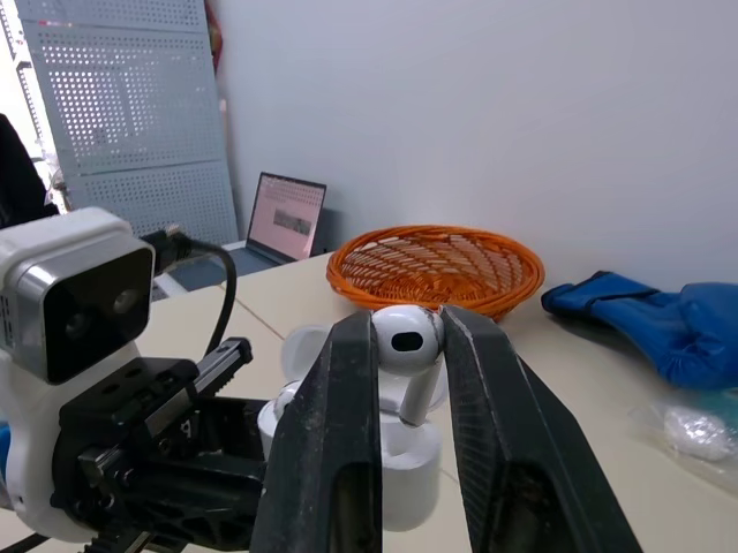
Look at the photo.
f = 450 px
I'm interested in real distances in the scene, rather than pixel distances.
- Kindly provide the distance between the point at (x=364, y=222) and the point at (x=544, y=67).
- Somewhere around 47.1 centimetres.
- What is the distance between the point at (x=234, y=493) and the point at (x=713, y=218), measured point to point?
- Roughly 57.7 centimetres.
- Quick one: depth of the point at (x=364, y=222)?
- It's 97.1 centimetres away.
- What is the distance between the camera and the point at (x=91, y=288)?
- Maybe 13.8 centimetres.
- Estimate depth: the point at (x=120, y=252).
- Its depth is about 14.4 centimetres.
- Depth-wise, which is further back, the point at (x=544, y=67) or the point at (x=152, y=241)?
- The point at (x=544, y=67), by depth.
